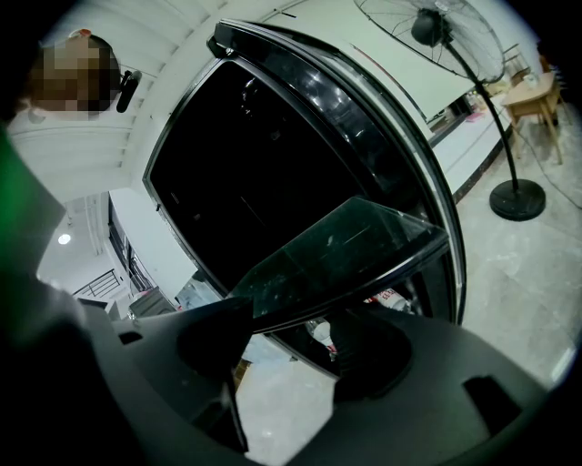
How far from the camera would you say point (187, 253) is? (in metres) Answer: 0.255 metres
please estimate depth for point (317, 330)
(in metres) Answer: 0.354 metres
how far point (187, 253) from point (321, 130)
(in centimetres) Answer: 33.4 centimetres
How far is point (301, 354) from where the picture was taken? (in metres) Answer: 0.298 metres
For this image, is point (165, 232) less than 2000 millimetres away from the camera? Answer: yes
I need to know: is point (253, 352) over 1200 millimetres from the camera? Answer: no
